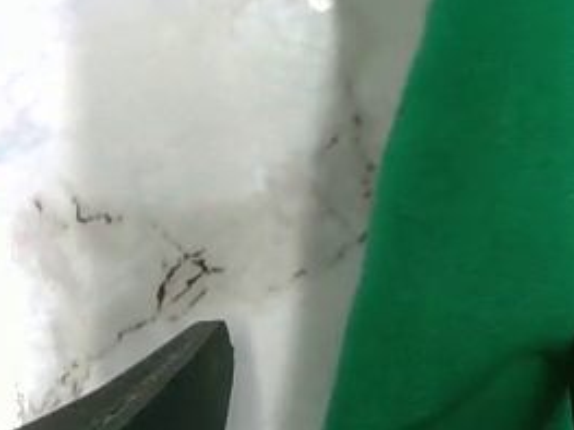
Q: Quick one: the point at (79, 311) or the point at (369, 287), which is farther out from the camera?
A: the point at (79, 311)
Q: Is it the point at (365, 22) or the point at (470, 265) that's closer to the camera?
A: the point at (470, 265)
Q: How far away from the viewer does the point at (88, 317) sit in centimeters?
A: roughly 16.3 centimeters
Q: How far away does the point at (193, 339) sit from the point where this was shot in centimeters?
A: roughly 14.1 centimeters
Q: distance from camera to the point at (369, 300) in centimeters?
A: roughly 13.4 centimeters
